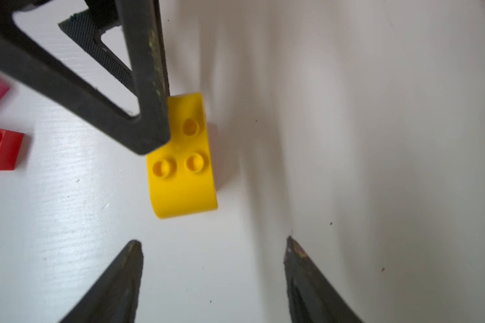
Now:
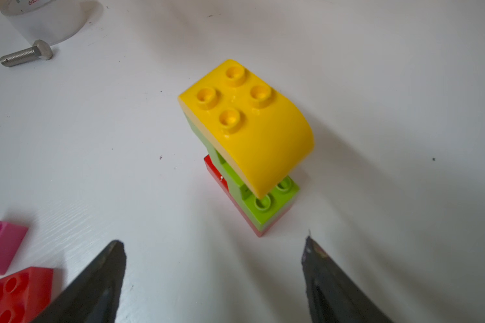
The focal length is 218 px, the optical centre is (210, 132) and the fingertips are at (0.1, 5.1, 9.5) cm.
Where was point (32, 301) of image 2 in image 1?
[2, 154]
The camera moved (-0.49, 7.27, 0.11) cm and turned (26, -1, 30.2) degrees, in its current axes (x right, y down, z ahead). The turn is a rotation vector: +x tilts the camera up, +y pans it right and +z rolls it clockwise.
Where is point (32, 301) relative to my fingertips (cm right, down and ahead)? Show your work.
Match in image 1: (2, 154)
Lens distortion: small, but non-square pixels can throw off triangulation
Depth by eye ≈ 13.8 cm
Right of the camera ≈ -11.3 cm
Down from the camera ≈ 10.0 cm
From the fingertips = (right, down, depth) − fingertips = (-11.3, 10.0, 13.8) − (0.1, 5.1, 9.5) = (-11.4, 4.9, 4.3) cm
Is that point where the fingertips would close? no
